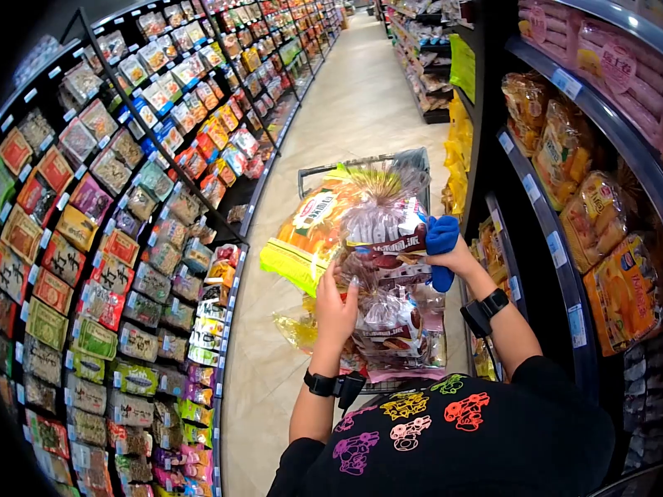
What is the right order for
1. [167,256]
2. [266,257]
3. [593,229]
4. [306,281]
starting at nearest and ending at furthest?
[593,229] < [306,281] < [266,257] < [167,256]

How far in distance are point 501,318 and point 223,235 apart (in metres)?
1.941

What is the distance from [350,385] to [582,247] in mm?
489

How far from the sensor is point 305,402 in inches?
14.53

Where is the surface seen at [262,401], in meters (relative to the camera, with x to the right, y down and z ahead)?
(-0.478, 0.991, 1.421)

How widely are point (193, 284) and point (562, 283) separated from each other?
1.957 m

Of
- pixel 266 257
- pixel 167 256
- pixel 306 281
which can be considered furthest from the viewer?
pixel 167 256

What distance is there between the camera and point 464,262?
413 mm

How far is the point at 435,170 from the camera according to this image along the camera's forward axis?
2.071 meters

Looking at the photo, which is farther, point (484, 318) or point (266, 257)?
point (266, 257)

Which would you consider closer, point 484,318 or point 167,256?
point 484,318

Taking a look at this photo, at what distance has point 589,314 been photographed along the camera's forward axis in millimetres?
268

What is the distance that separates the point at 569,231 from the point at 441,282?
0.297 m

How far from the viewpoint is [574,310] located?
0.991 ft

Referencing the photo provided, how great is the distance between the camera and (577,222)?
306mm

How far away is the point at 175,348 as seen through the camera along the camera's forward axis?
1.368m

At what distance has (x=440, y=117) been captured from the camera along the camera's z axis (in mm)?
2212

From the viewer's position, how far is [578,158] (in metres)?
0.283

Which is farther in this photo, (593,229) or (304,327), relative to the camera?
(304,327)

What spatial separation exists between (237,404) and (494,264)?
178.5cm

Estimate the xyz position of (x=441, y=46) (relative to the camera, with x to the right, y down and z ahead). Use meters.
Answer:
(0.925, -1.845, 1.612)

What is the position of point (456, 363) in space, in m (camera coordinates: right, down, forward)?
(0.642, 0.613, 1.137)

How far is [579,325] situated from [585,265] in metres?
0.113
